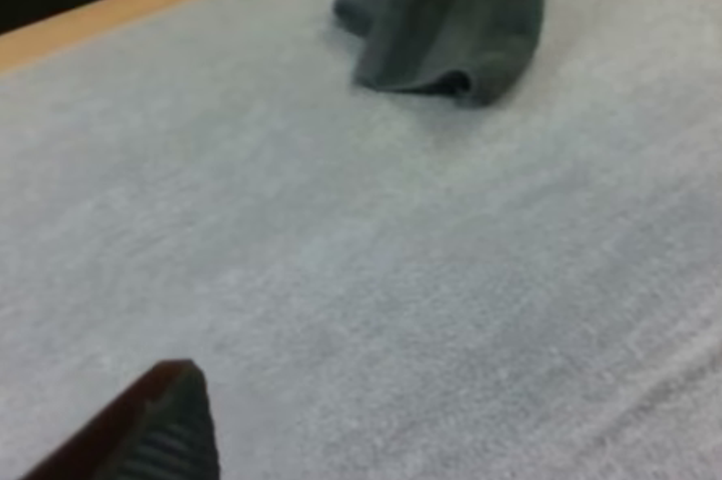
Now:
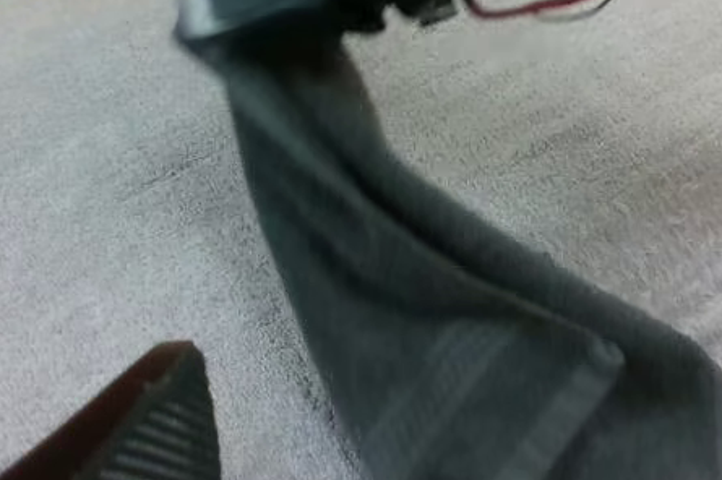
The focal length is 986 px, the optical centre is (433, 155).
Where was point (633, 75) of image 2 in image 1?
[619, 129]
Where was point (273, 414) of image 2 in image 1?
[273, 453]
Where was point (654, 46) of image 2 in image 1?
[639, 101]
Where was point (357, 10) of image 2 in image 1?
moved
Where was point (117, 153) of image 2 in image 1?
[129, 213]
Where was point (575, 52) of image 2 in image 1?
[563, 109]
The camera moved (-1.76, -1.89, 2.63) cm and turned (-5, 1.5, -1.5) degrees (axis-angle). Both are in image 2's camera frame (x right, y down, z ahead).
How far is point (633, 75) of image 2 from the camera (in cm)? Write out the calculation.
Same point in image 1: (619, 129)
Lens distortion: small
With the camera's turn undone = (619, 129) rotated by (5, -1.5, 1.5) degrees = (595, 47)
Disparity in x = 595 - 633 = -38 px
Pixels from centre = 595 - 433 = 162 px
Depth = (focal length * move right - pixels from centre * move ahead) / disparity = (986 * (-1.76) - 162 * 2.63) / (-38) = (-1735.36 - 426.06) / (-38) = -2161.42 / (-38) = 56.9 cm
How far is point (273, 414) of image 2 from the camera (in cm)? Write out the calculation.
Same point in image 1: (273, 453)
Lens distortion: small
With the camera's turn undone = (273, 453) rotated by (5, -1.5, 1.5) degrees = (244, 358)
Disparity in y = 358 - 414 = -56 px
Pixels from centre = 358 - 155 = 203 px
Depth = (focal length * move down - pixels from centre * move ahead) / disparity = (986 * (-1.89) - 203 * 2.63) / (-56) = (-1863.54 - 533.89) / (-56) = -2397.43 / (-56) = 42.8 cm
